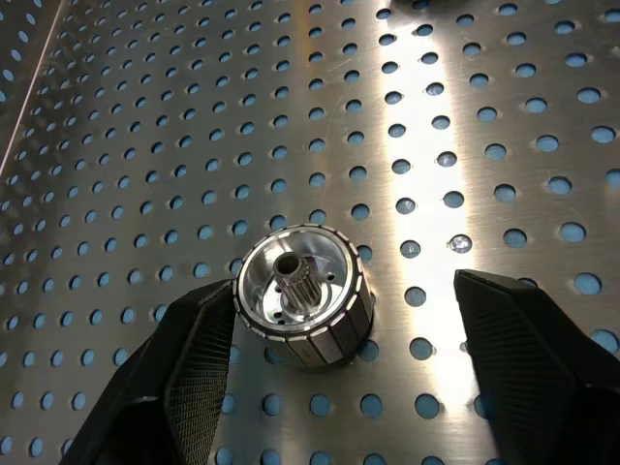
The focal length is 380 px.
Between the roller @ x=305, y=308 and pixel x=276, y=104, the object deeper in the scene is pixel x=276, y=104.
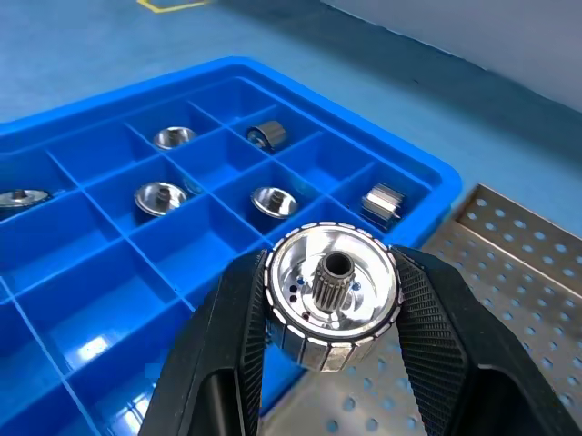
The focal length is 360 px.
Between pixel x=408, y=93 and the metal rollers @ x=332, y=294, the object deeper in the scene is pixel x=408, y=93.
